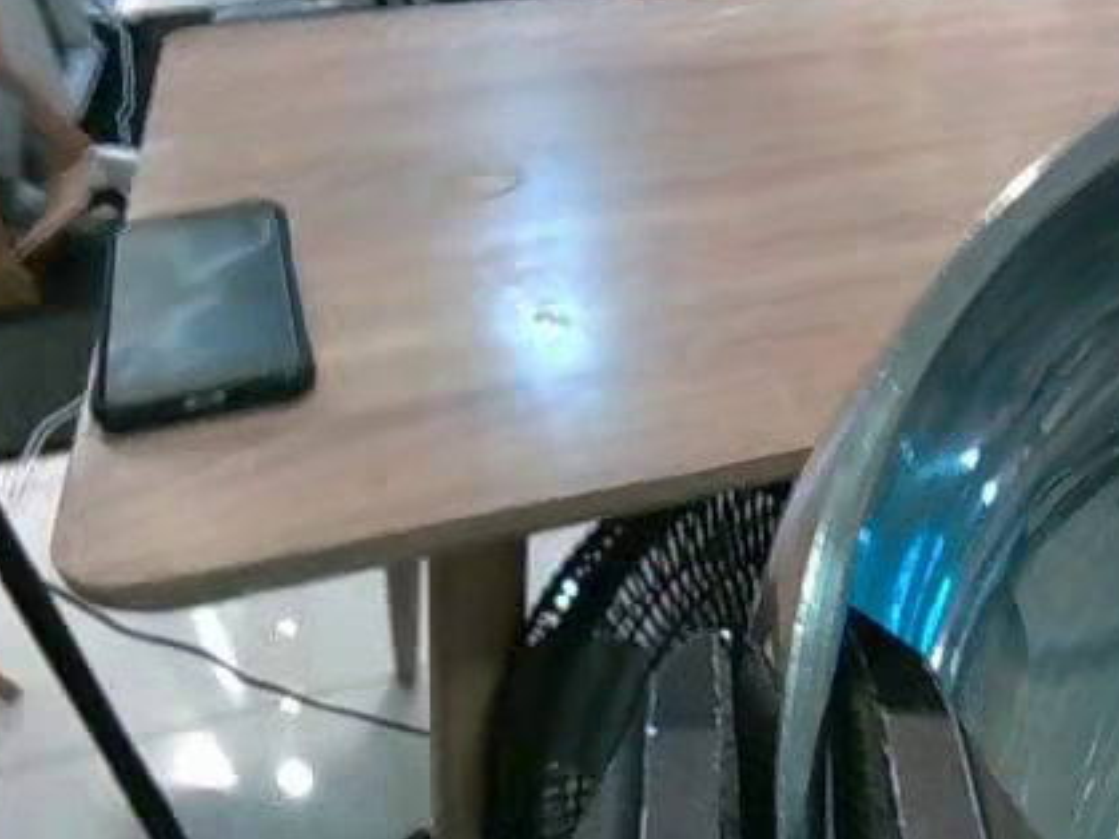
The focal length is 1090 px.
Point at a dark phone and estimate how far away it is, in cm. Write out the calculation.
Location: (206, 313)
Opposite edges: (102, 332), (296, 296)
Size in the image = sqrt((296 - 102)^2 + (332 - 296)^2) = 197 px
Real size: about 6.7 cm
Depth = focal length * real size / size in the image = 1090 * 6.7 / 197 = 37.1 cm
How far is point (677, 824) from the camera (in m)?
0.072
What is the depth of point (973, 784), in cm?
7.6
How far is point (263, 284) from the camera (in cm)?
41.3
